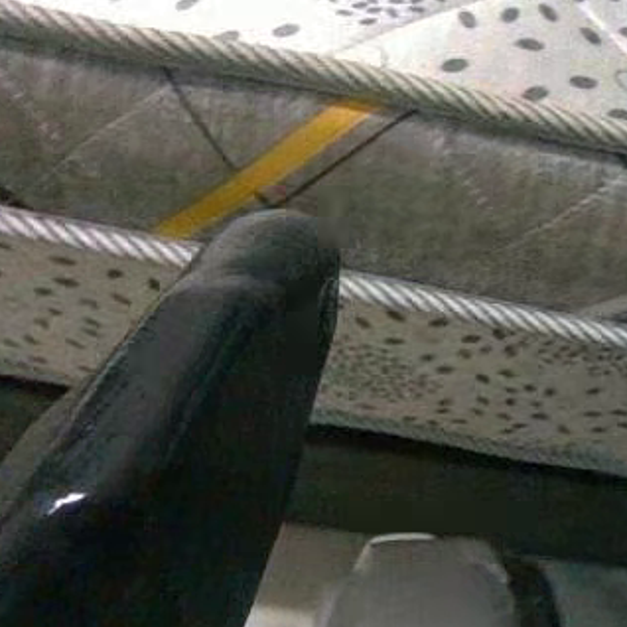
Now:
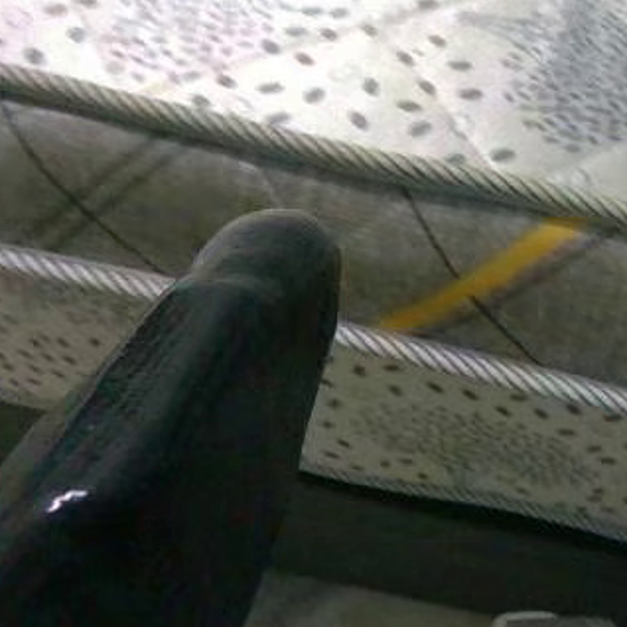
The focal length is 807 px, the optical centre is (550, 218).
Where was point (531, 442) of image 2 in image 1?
[360, 354]
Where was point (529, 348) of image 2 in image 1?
hidden
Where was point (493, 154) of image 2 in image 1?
[274, 29]
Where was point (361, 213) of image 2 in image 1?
[115, 100]
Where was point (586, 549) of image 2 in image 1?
[443, 463]
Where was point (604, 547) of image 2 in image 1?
[461, 460]
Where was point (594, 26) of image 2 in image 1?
out of view
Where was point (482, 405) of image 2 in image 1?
hidden
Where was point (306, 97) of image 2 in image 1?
out of view
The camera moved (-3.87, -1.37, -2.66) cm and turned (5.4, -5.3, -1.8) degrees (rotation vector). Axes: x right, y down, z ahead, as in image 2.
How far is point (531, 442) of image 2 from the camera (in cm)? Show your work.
Match in image 1: (360, 354)
Lens distortion: small
Corrected for the turn = (360, 354) rotated by (-5.4, 5.3, 1.8) degrees = (429, 426)
Shift in x = 429 - 531 = -102 px
Pixels from centre = 429 - 550 = -121 px
Depth = (focal length * move right - pixels from centre * move ahead) / shift = (807 * (-3.87) - (-121) * (-2.66)) / (-102) = (-3123.09 - 321.86) / (-102) = -3444.95 / (-102) = 33.8 cm
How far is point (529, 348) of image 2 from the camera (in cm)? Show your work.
Match in image 1: hidden, so can't triangulate
Depth by eye ≈ 28.2 cm
